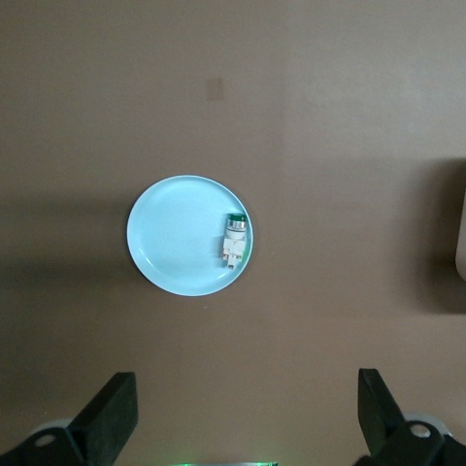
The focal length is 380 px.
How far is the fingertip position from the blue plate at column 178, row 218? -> ~0.431 meters
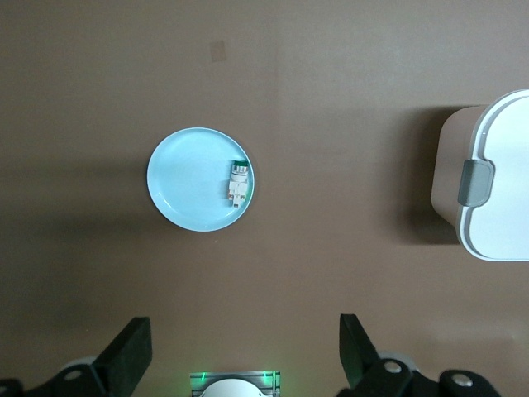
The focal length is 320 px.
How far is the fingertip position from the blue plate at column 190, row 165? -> ~0.435 meters
